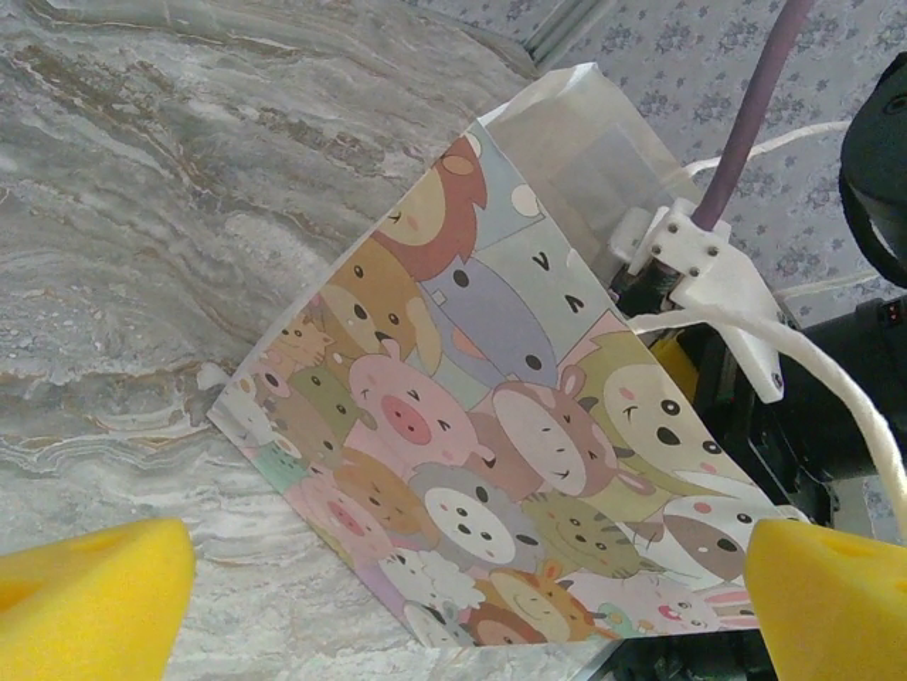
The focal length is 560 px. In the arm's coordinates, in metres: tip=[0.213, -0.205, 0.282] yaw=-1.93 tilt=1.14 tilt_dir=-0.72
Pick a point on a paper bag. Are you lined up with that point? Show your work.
Paper bag: pixel (482, 468)
Spot straight below the gripper: (141, 640)
Offset right in the image: about 0.081 m
Offset up in the image: about 0.058 m
Image right, in the arm's axes = (cos(yaw), sin(yaw)) = (cos(-1.93), sin(-1.93)) = (-0.352, -0.936)
Image up, in the arm's axes = (-sin(yaw), cos(yaw)) = (0.936, -0.352)
Move = offset right * image right + offset up * image up = 0.081 * (-0.352, -0.936) + 0.058 * (0.936, -0.352) = (0.026, -0.096) m
Goal = tip + move = (0.213, -0.205) + (0.026, -0.096) = (0.239, -0.301) m
Length of the move = sqrt(0.026^2 + (-0.096)^2) = 0.099 m
Lined up (within 0.02 m)? 0.099 >= 0.02, so no
